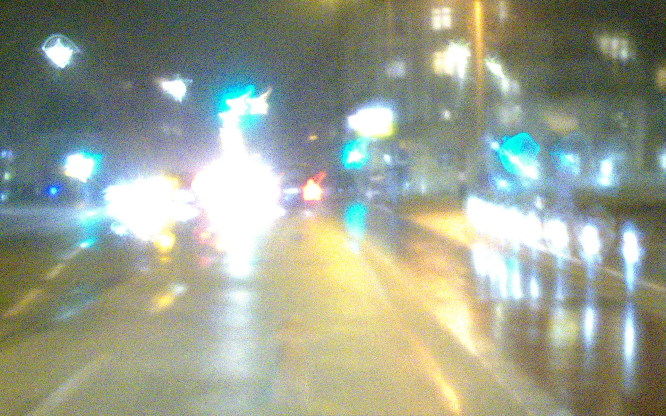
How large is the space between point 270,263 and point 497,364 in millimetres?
8652

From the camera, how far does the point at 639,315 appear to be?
14.9 meters

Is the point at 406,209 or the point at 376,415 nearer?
the point at 376,415

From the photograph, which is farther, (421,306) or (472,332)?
(421,306)

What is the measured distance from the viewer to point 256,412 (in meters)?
7.09

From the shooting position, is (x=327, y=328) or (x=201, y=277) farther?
(x=201, y=277)

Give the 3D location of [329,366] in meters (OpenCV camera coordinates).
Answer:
(-0.01, 1.19, 8.73)

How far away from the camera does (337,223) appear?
57.9 metres

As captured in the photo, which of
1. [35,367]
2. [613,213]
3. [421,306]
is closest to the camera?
[35,367]

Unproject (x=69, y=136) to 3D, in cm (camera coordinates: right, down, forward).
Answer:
(-1454, -375, 6627)

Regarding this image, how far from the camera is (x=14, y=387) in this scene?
7.81 m

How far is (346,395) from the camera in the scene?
7.64 meters

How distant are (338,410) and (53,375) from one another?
7.49 feet

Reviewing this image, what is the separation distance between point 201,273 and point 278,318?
4.24 meters

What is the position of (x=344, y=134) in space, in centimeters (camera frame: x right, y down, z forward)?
(69, -333, 5777)

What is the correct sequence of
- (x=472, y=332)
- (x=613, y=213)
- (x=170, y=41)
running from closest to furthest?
(x=472, y=332) → (x=613, y=213) → (x=170, y=41)

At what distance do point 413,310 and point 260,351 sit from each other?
316 centimetres

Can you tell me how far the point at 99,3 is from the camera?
52428mm

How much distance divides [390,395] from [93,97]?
60750 mm

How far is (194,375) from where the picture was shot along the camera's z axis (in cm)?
847

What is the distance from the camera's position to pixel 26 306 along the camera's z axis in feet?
40.9

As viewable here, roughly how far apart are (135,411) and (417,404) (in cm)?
177

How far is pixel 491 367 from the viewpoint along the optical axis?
8592 millimetres
